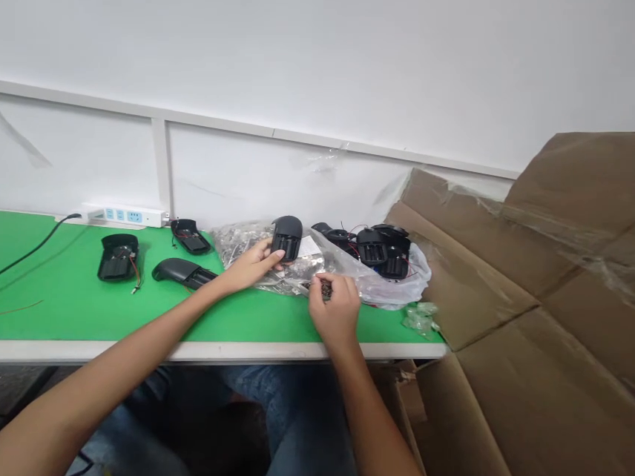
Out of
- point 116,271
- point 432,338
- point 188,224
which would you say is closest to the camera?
point 116,271

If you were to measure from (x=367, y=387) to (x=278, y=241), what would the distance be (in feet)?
1.037

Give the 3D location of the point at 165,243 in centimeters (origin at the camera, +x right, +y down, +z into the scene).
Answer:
(-35.4, 1.7, 48.8)

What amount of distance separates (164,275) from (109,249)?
155mm

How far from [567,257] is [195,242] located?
0.579 meters

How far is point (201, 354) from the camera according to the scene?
12.01 inches

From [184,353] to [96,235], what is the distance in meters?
0.409

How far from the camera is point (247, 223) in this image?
0.518m

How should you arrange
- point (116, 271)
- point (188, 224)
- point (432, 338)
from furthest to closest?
1. point (188, 224)
2. point (432, 338)
3. point (116, 271)

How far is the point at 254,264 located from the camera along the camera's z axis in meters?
0.389

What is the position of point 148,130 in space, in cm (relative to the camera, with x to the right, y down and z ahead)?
(-33.5, -28.5, 41.4)

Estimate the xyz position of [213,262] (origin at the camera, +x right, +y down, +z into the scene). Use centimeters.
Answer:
(-23.8, 7.4, 49.5)

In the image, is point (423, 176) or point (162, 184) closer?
point (162, 184)

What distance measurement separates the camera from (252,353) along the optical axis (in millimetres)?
331

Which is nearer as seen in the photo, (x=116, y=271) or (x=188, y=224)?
(x=116, y=271)

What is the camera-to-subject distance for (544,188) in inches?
12.67

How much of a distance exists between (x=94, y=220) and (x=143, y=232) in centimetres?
13.1

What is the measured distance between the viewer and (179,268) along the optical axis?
393 millimetres

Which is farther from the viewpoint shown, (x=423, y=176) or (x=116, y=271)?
(x=423, y=176)

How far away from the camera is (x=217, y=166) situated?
19.66 inches

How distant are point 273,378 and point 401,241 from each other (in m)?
0.504

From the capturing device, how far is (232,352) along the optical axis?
32.1cm

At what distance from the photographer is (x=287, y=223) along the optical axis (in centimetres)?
46.2
